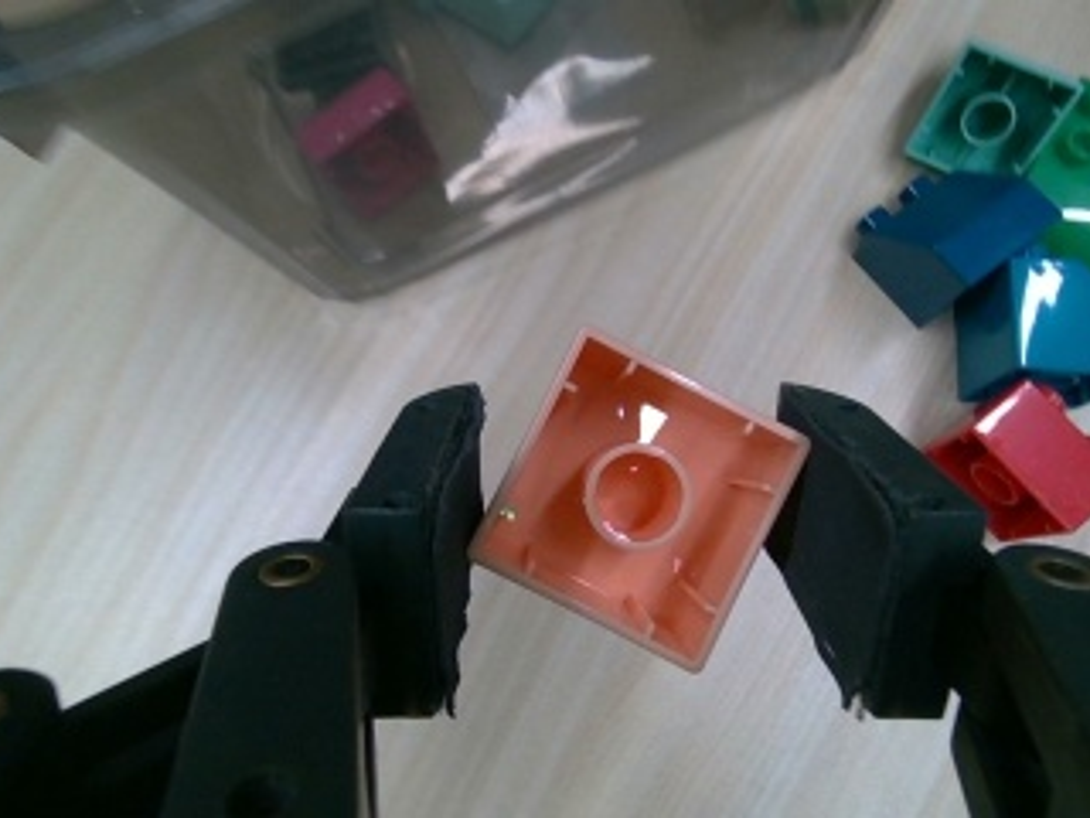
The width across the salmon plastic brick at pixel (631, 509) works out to 3.2 cm.
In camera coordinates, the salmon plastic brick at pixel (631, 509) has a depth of 9.6 cm.
